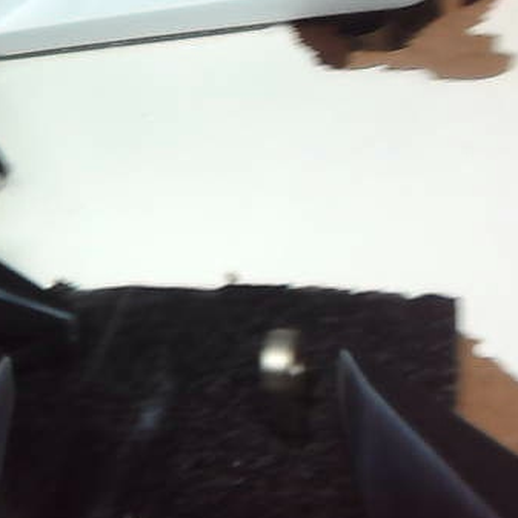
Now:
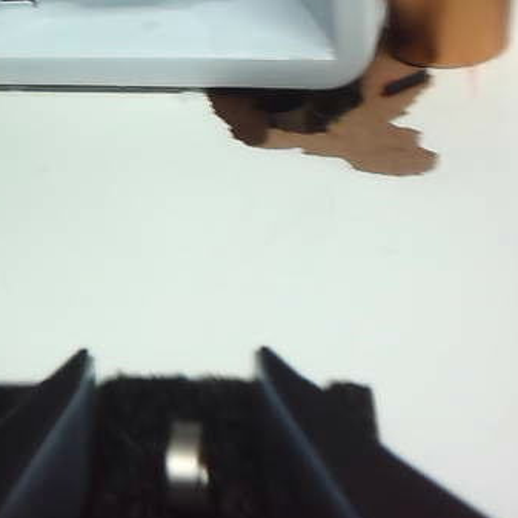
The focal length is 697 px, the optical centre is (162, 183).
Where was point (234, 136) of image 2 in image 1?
[319, 61]
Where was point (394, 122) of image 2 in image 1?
[473, 29]
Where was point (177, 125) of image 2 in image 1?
[265, 59]
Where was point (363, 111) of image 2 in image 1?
[443, 23]
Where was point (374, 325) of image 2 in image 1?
[460, 215]
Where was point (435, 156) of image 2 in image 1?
[516, 56]
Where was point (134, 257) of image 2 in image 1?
[236, 180]
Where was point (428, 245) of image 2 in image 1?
[510, 140]
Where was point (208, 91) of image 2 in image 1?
[292, 23]
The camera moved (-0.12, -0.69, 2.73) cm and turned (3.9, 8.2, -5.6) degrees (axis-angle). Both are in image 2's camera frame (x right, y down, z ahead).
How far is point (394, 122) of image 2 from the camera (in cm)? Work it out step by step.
Same point in image 1: (473, 29)
Lens distortion: small
With the camera's turn undone = (473, 29) rotated by (-3.9, -8.2, 5.6) degrees = (368, 109)
Parallax in x = 368 − 394 = -26 px
Pixels from centre = 368 − 162 = 206 px
Depth = (focal length × move right − pixels from centre × move ahead) / parallax = (697 × (-0.12) − 206 × 2.73) / (-26) = (-83.64 − 562.38) / (-26) = -646.02 / (-26) = 24.8 cm
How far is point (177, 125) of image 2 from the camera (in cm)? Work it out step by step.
Same point in image 1: (265, 59)
Lens distortion: small
With the camera's turn undone = (265, 59) rotated by (-3.9, -8.2, 5.6) degrees = (173, 114)
Parallax in y = 114 − 125 = -11 px
Pixels from centre = 114 − 183 = -69 px
Depth = (focal length × move down − pixels from centre × move ahead) / parallax = (697 × (-0.69) − (-69) × 2.73) / (-11) = (-480.93 − (-188.37)) / (-11) = -292.56 / (-11) = 26.6 cm
